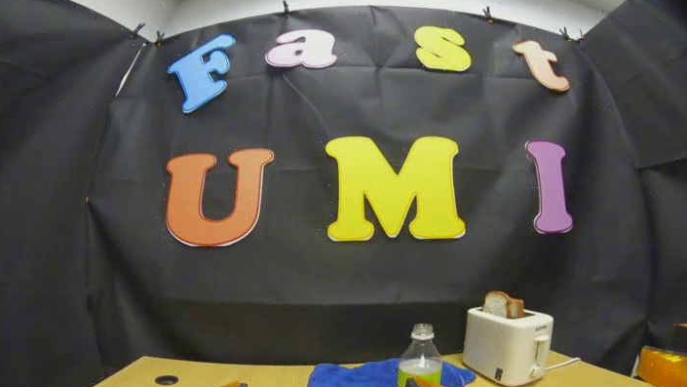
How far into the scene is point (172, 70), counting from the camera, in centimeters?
Estimated at 94.9 centimeters.

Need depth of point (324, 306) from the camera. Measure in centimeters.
65.8 centimeters.

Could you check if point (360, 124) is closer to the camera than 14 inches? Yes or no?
no

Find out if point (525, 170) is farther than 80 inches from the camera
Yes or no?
no

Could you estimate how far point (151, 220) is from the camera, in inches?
Maybe 29.1 inches.

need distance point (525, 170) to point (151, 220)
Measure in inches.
41.5 inches or so.

